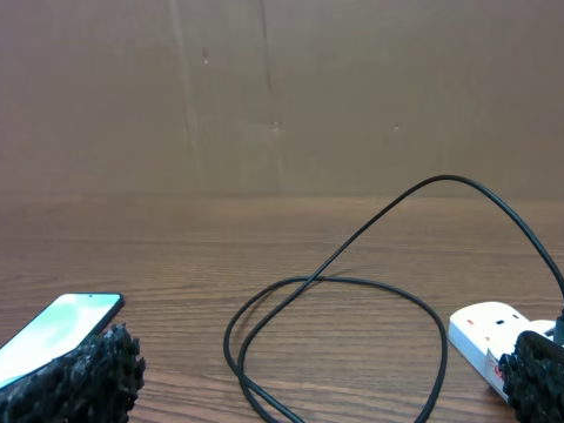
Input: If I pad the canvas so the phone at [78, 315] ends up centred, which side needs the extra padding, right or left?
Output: left
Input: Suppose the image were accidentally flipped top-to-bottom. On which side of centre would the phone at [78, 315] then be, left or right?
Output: left
